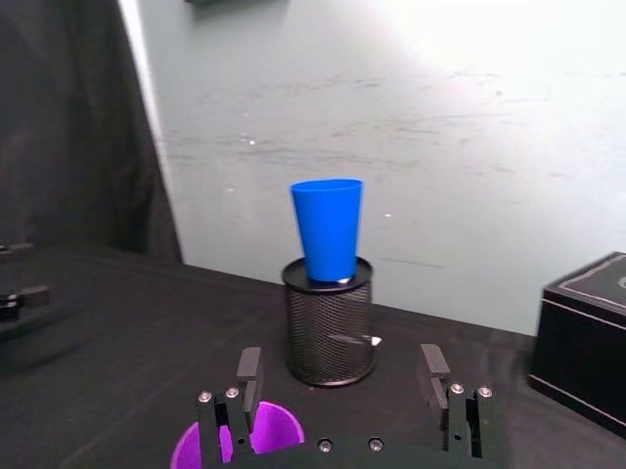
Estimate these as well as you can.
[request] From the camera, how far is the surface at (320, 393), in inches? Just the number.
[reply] 13.4
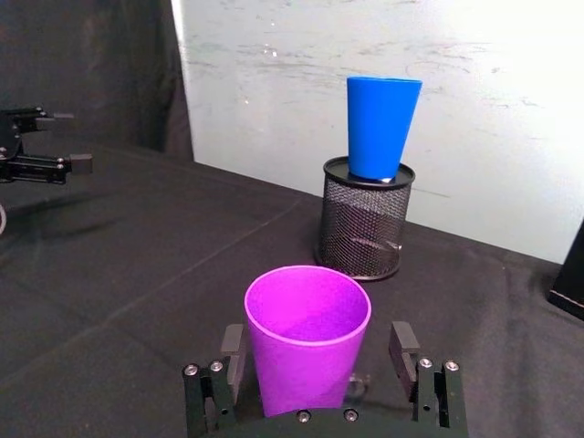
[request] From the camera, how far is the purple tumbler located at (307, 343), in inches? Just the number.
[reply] 6.0
